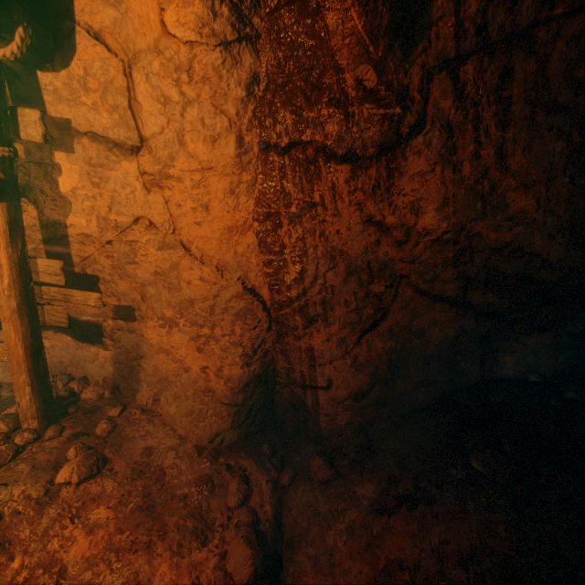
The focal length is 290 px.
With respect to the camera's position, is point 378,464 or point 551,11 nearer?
point 551,11

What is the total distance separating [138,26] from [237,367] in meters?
3.20

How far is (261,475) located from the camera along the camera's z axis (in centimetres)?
326

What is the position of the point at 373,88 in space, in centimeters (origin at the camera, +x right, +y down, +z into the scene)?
(66, -167, 238)

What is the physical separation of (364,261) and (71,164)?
3121mm

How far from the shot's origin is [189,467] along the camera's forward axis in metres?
3.22

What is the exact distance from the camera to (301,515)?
2.93 meters

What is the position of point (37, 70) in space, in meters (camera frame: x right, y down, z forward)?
(-2.21, -1.92, 2.53)

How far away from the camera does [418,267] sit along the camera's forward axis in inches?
127

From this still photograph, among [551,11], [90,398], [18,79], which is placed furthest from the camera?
[90,398]

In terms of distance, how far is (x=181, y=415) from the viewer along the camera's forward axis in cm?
351

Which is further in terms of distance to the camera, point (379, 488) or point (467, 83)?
point (379, 488)

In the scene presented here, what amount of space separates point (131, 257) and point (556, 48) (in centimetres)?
434

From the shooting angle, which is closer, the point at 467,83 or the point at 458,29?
the point at 458,29

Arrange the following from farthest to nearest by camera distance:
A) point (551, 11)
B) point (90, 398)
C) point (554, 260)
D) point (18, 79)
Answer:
point (90, 398)
point (554, 260)
point (18, 79)
point (551, 11)

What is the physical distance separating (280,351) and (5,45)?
3.42 m

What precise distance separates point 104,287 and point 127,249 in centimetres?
67

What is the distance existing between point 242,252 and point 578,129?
324cm

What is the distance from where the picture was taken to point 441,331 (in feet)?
12.0

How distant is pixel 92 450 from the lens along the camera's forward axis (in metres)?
3.21

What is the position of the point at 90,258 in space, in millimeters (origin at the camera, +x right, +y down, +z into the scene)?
(-2347, -397, 3391)

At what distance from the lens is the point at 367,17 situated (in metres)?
2.00

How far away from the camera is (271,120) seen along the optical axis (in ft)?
8.66
